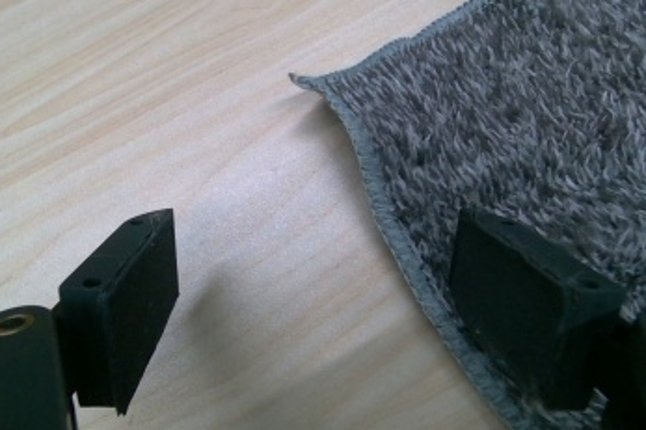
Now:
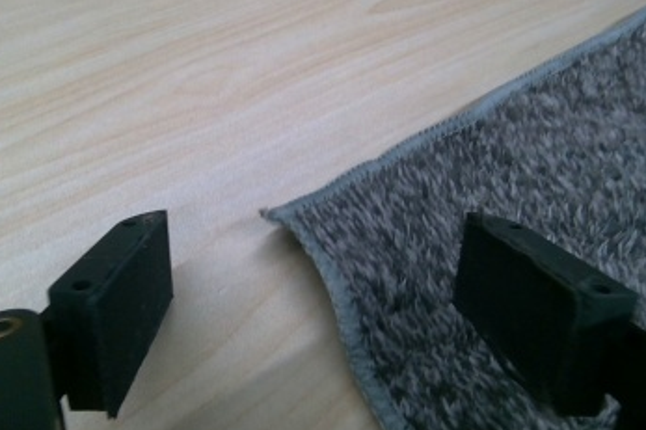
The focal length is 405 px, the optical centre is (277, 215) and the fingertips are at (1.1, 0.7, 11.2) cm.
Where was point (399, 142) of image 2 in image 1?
[436, 19]
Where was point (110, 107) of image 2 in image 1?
[177, 29]
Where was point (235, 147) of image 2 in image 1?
[286, 50]
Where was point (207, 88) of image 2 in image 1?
[260, 2]
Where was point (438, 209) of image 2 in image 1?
[473, 76]
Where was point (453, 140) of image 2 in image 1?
[494, 9]
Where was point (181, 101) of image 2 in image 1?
[237, 17]
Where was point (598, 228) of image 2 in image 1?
out of view
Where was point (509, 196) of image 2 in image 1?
[559, 58]
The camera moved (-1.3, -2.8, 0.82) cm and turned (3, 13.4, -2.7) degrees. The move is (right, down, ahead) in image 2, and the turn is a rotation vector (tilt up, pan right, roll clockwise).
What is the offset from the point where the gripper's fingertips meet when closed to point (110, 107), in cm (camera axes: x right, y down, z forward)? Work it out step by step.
Same point in image 1: (177, 29)
Lens distortion: small
Corrected for the turn = (177, 29) rotated by (-3, -13.4, 2.7) degrees = (82, 32)
Disparity in y = 32 − 107 = -75 px
Pixels from centre = 32 − 215 = -183 px
Depth = (focal length × move down − pixels from centre × move ahead) / disparity = (405 × (-2.8) − (-183) × 0.82) / (-75) = (-1134 − (-150.06)) / (-75) = -983.94 / (-75) = 13.1 cm
Right of the camera = (x − centre x) × depth / focal length = (110 − 277) × 13.1 / 405 = -5.4 cm
Down from the camera = (y − centre y) × depth / focal length = (107 − 215) × 13.1 / 405 = -3.5 cm
Offset = (right, down, depth) − fingertips = (-5.4, -3.5, 13.1) − (1.1, 0.7, 11.2) = (-6.5, -4.2, 1.9) cm
If I closed now, would that point be between the fingertips? no
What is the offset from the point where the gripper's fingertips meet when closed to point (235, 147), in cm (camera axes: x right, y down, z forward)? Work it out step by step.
Same point in image 1: (286, 50)
Lens distortion: small
Corrected for the turn = (286, 50) rotated by (-3, -13.4, 2.7) degrees = (198, 70)
Disparity in y = 70 − 147 = -77 px
Pixels from centre = 70 − 215 = -145 px
Depth = (focal length × move down − pixels from centre × move ahead) / disparity = (405 × (-2.8) − (-145) × 0.82) / (-77) = (-1134 − (-118.9)) / (-77) = -1015.1 / (-77) = 13.2 cm
Right of the camera = (x − centre x) × depth / focal length = (235 − 277) × 13.2 / 405 = -1.4 cm
Down from the camera = (y − centre y) × depth / focal length = (147 − 215) × 13.2 / 405 = -2.2 cm
Offset = (right, down, depth) − fingertips = (-1.4, -2.2, 13.2) − (1.1, 0.7, 11.2) = (-2.5, -2.9, 2.0) cm
If I closed now, would that point be between the fingertips? no
